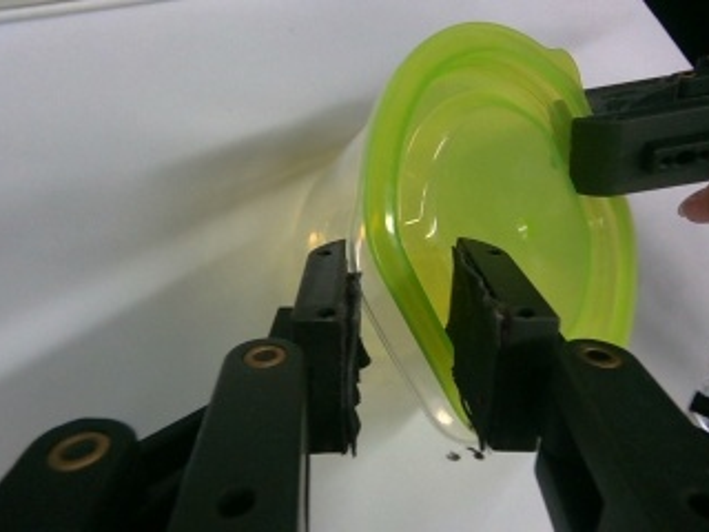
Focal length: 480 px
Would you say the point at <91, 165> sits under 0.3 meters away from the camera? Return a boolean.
True
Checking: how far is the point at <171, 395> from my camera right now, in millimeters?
The camera is 132 millimeters from the point at <171, 395>.
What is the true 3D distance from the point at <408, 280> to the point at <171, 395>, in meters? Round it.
roughly 0.08 meters
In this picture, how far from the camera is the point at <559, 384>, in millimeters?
Estimated at 68 millimeters.
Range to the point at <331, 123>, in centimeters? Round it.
Approximately 19 centimeters.
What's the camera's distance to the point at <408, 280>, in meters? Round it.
0.10 meters, roughly.
